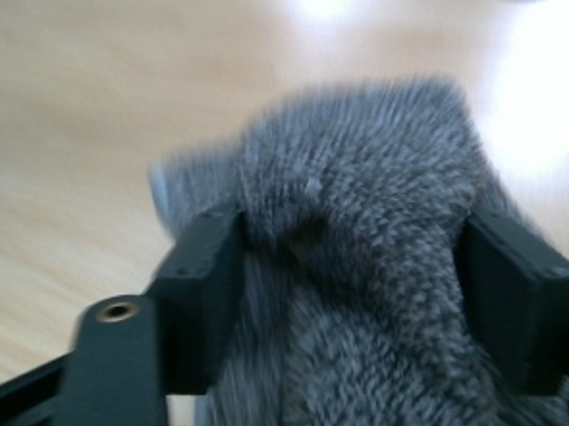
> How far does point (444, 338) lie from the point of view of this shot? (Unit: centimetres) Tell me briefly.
Somewhere near 7.8 cm.
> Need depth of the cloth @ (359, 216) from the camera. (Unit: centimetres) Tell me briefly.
Somewhere near 8.8 cm.
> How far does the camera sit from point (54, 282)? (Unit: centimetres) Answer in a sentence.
The camera is 17.6 cm from point (54, 282).
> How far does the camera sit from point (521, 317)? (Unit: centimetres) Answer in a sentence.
I'd estimate 7.0 cm.
